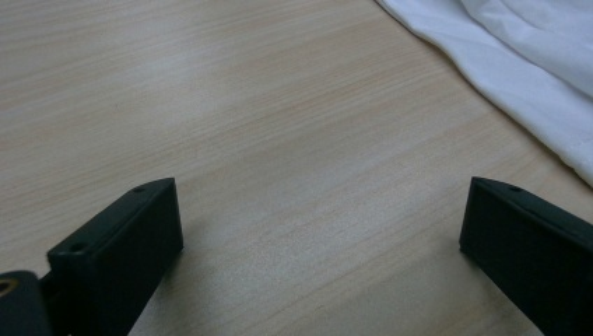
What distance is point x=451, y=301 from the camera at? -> roughly 8.8 cm
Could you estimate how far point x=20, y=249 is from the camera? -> roughly 9.6 cm
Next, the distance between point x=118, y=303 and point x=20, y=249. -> roughly 6.4 cm
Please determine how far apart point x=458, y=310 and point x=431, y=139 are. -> roughly 6.4 cm
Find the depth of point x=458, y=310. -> roughly 8.7 cm
